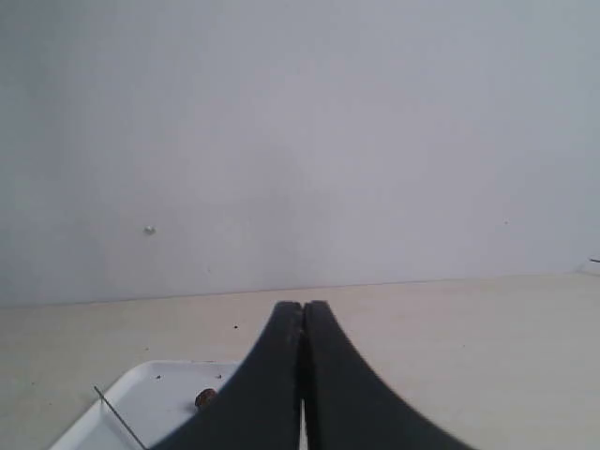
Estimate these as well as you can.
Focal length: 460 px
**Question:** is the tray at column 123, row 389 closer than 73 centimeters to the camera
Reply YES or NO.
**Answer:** YES

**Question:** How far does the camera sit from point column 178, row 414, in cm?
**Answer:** 48.2 centimeters

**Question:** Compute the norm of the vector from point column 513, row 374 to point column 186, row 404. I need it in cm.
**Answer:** 33.7 centimeters

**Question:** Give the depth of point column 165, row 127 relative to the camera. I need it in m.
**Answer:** 0.653 meters

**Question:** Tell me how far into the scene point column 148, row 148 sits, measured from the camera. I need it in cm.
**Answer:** 67.0 centimeters

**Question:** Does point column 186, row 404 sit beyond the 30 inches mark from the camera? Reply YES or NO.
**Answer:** NO

